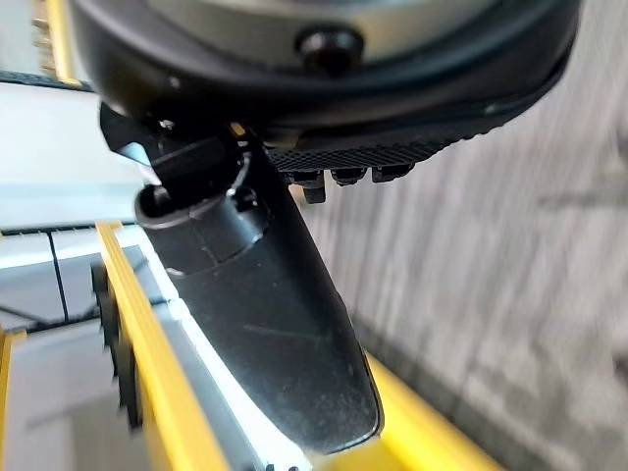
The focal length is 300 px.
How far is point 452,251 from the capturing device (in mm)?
675

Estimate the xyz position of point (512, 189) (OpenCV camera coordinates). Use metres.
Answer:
(0.382, -0.109, 0.563)

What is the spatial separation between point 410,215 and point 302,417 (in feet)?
2.363

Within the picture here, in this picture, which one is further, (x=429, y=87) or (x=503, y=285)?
(x=503, y=285)

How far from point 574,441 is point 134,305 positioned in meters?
0.994

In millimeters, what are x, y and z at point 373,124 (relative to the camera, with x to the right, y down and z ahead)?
(13, -25, 61)

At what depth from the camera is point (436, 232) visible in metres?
0.702

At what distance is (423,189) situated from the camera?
28.01 inches

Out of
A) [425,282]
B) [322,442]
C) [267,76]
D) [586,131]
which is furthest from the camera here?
[425,282]

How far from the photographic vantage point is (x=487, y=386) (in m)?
0.657

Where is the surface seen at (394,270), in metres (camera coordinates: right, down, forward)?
(0.229, 0.064, 0.814)

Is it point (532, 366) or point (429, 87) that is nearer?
point (429, 87)

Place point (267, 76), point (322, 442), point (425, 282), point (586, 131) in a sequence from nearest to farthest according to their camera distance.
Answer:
point (267, 76), point (322, 442), point (586, 131), point (425, 282)

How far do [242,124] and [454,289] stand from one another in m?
0.725

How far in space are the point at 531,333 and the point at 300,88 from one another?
0.703 metres

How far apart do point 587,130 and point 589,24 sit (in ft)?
0.511

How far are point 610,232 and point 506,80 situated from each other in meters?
0.599

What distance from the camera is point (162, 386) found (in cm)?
56.2

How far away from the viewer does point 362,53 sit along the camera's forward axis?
4.8cm

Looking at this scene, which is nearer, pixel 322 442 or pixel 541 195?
pixel 322 442

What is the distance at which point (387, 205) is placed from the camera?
802mm

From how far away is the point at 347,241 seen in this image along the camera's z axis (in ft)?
3.095

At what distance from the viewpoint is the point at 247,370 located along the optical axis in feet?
0.250
